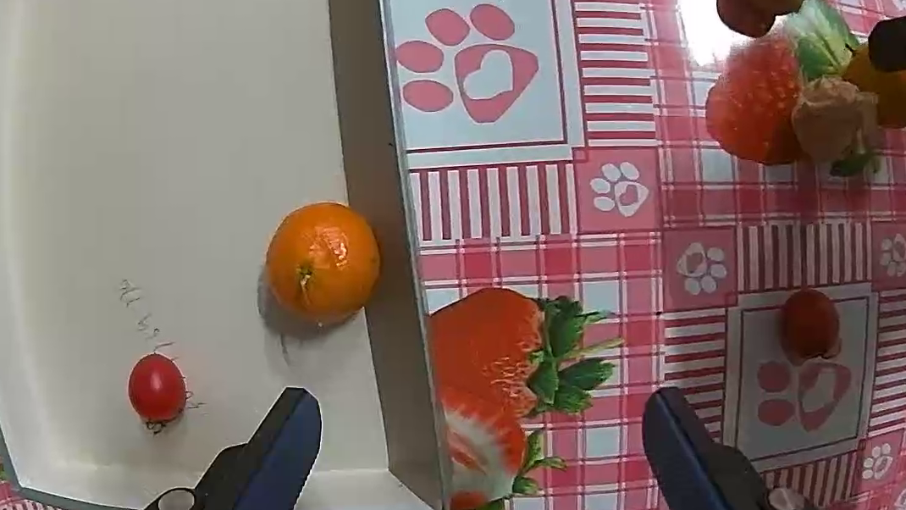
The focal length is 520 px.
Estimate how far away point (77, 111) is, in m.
0.172
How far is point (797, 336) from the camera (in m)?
0.160
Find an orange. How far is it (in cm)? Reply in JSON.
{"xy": [325, 251], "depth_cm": 14.6}
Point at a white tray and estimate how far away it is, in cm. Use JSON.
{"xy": [165, 82], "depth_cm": 17.1}
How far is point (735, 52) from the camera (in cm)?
16.9
